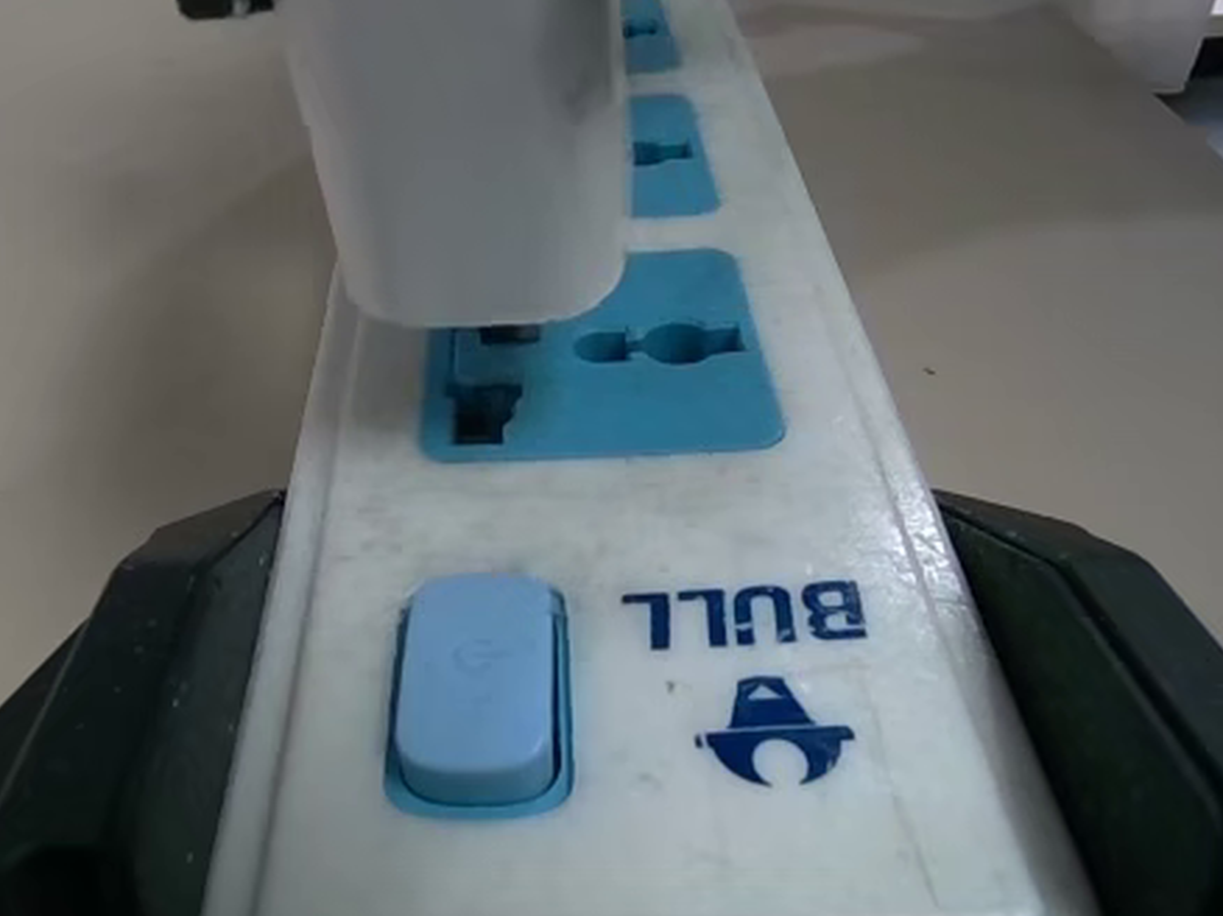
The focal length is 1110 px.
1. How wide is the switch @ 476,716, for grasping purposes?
~1.1 centimeters
